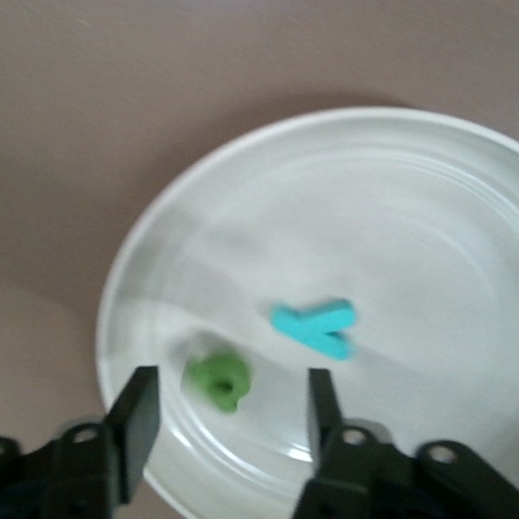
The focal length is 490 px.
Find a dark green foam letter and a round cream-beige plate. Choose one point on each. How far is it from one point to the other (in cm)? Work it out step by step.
Dark green foam letter: at (219, 379), depth ≈ 20.3 cm
Round cream-beige plate: at (466, 228), depth ≈ 18.1 cm
Offset across the image ≈ 11.3 cm
Depth offset = 20.3 − 18.1 = 2.2 cm
Total distance = √(offset across the image² + depth offset²) = √(11.3² + 2.2²) = 11.5 cm
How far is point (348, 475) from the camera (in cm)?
10.0
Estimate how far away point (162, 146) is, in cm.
18.4
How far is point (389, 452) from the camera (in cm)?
11.7
